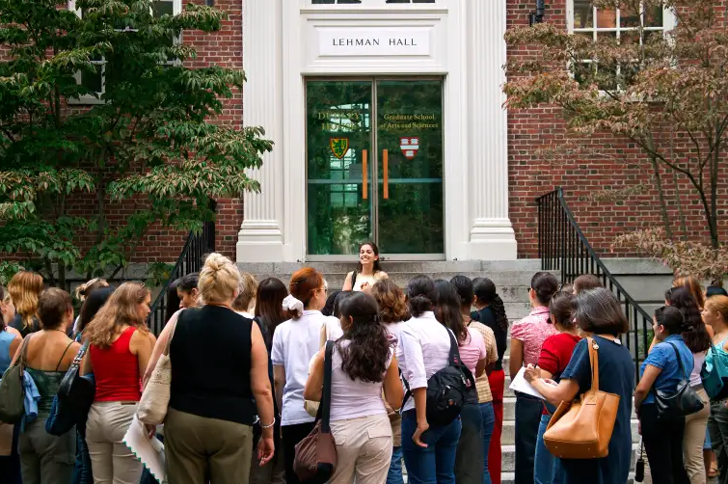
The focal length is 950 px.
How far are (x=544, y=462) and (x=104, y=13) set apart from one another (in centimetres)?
687

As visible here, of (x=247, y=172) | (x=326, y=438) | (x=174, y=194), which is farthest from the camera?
(x=247, y=172)

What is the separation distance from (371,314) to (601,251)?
8016 millimetres

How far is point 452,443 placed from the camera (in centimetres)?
586

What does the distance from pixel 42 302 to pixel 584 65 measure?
802 centimetres

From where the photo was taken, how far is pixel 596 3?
11.1m

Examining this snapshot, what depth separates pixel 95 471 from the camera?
5890 mm

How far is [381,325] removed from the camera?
5.30 metres

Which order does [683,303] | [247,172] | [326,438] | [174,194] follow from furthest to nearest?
[247,172]
[174,194]
[683,303]
[326,438]

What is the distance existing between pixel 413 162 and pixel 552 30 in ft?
9.74

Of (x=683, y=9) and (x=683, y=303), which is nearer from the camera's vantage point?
(x=683, y=303)

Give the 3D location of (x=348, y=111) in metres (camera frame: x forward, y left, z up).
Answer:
(13.14, 0.21, 1.81)

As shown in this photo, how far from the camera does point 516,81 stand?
1080 cm

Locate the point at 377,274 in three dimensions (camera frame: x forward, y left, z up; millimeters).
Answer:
(9328, -133, -318)

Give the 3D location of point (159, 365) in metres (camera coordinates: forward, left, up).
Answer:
(4.95, 1.07, -0.65)

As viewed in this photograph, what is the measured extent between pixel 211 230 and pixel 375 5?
382 centimetres

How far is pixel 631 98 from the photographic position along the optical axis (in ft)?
35.1

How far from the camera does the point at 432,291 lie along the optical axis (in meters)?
6.01

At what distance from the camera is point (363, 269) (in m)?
9.52

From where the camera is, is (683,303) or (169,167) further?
(169,167)

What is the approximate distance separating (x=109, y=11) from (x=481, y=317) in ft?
18.7

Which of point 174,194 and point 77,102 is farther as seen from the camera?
point 77,102

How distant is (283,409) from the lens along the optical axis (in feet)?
19.5
